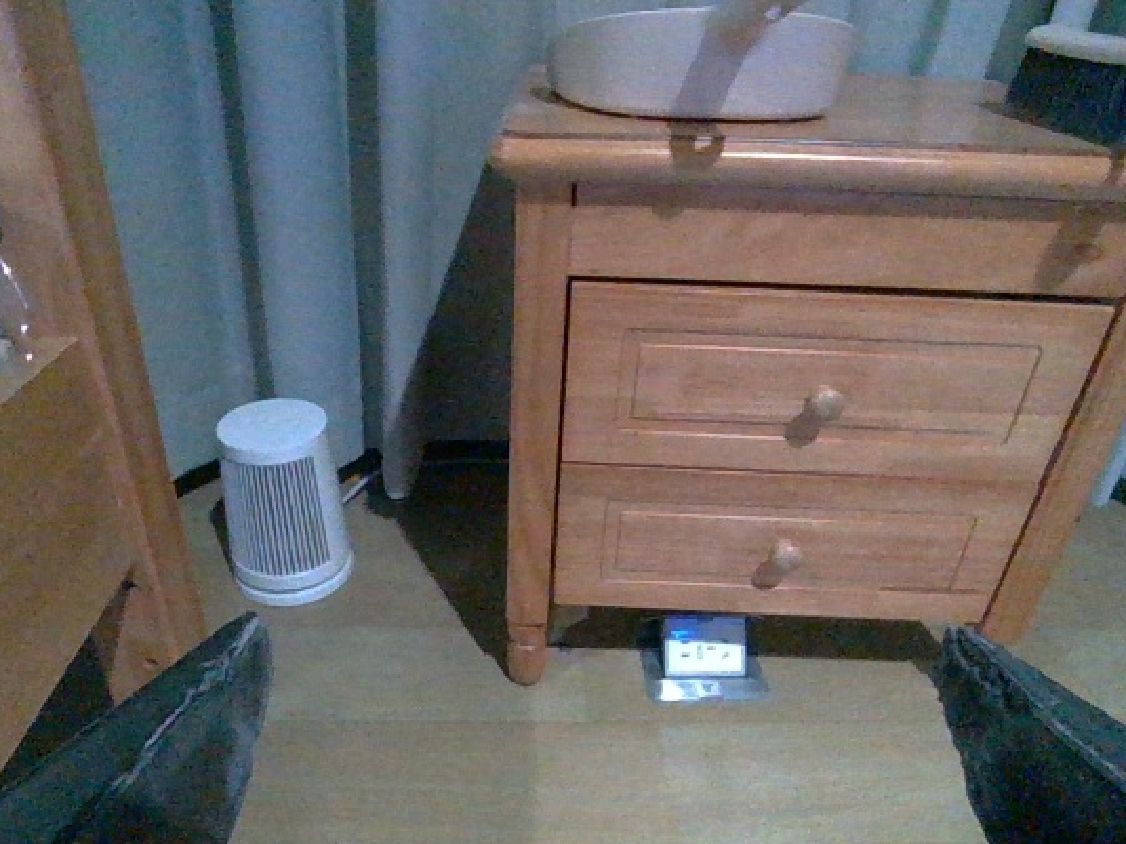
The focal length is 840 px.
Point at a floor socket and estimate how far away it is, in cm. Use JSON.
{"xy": [706, 651], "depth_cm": 78.8}
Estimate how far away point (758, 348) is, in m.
0.601
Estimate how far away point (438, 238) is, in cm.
89.4
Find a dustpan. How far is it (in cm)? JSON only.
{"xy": [706, 57], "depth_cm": 53.6}
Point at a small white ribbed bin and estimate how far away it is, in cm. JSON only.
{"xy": [283, 497], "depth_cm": 83.2}
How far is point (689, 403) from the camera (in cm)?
62.7
